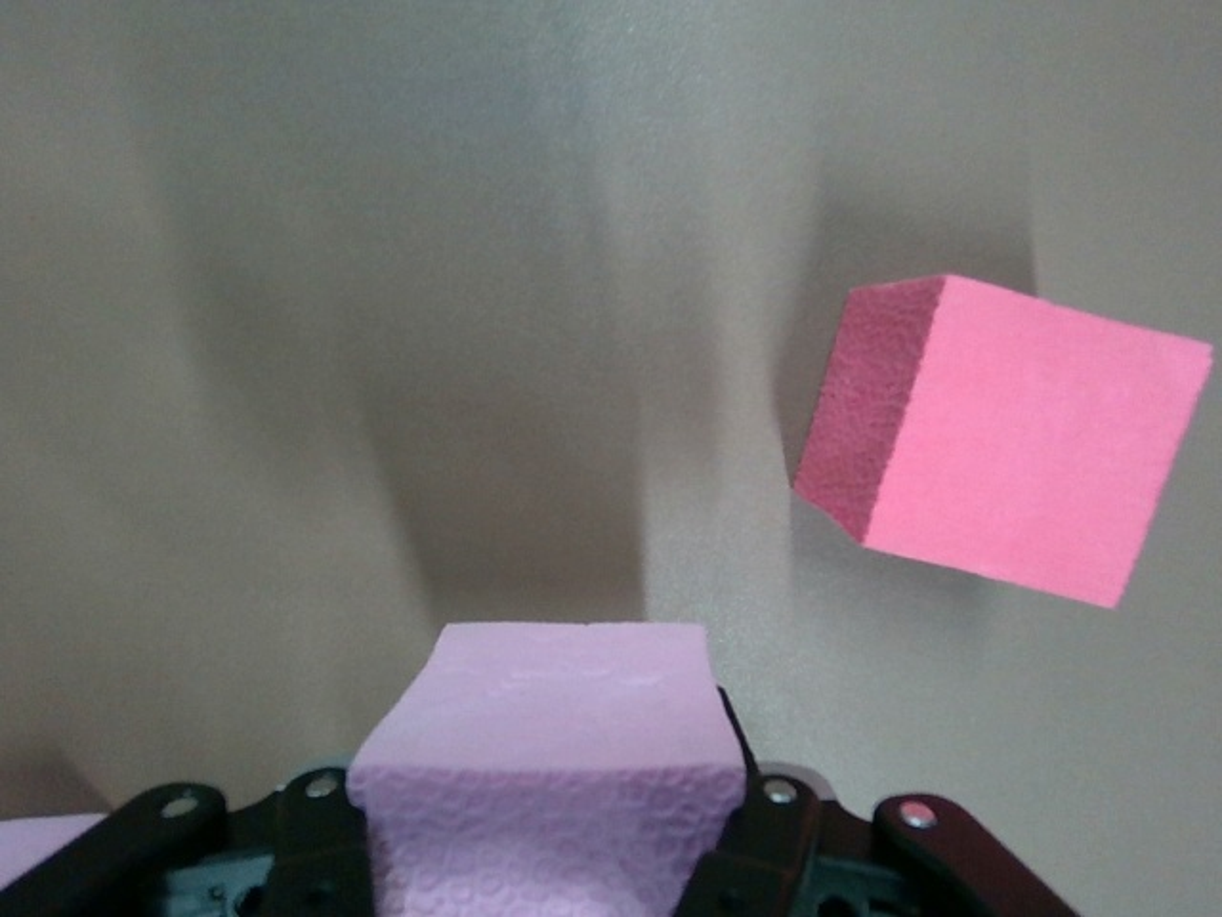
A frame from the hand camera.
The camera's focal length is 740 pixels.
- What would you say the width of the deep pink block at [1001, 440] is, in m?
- Approximately 0.058 metres
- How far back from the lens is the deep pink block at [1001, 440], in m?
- Approximately 0.153 metres
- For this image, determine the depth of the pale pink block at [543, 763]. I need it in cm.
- Approximately 10.9 centimetres
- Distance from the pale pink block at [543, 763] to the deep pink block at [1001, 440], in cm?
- Approximately 11.2 centimetres
